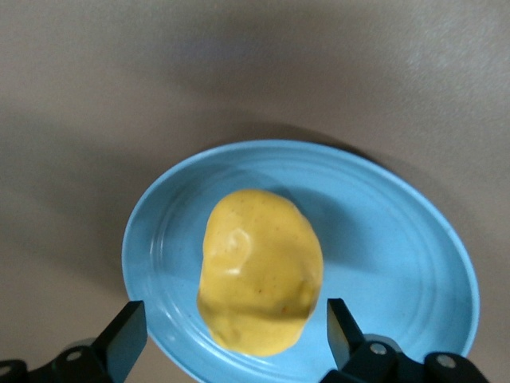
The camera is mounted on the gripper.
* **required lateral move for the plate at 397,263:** right
